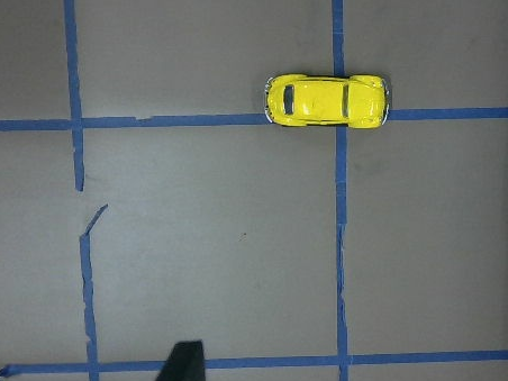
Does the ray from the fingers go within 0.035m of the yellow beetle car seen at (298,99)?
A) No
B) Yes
A) No

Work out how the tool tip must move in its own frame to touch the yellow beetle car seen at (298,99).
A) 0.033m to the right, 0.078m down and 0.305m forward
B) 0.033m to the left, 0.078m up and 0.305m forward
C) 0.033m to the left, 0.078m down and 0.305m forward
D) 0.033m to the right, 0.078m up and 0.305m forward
B) 0.033m to the left, 0.078m up and 0.305m forward

